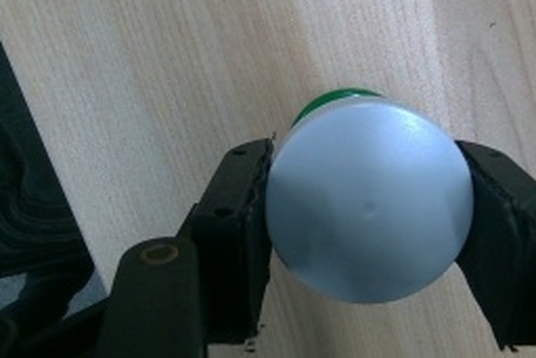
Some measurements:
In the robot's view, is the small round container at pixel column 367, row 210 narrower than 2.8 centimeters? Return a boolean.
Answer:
False
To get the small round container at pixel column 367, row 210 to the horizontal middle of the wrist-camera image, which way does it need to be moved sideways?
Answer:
left
